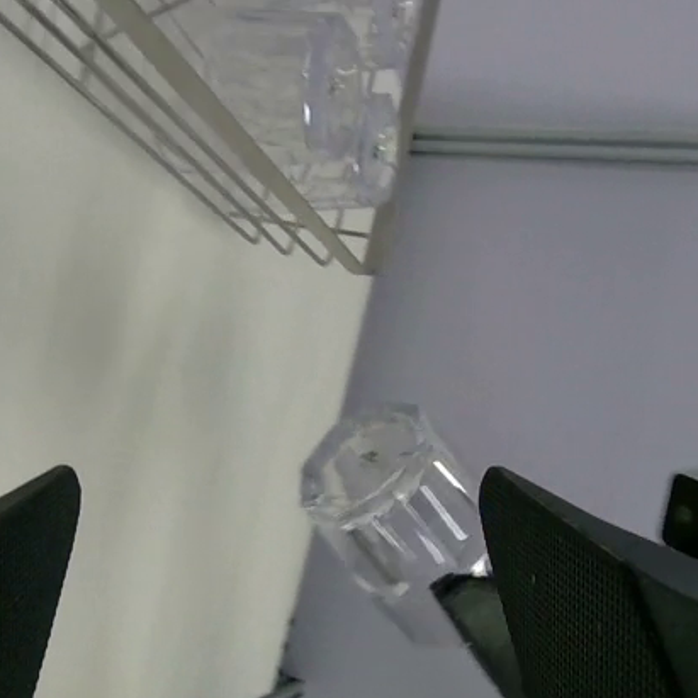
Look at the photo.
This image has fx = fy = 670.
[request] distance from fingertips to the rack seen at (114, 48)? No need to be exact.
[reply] 0.29 m
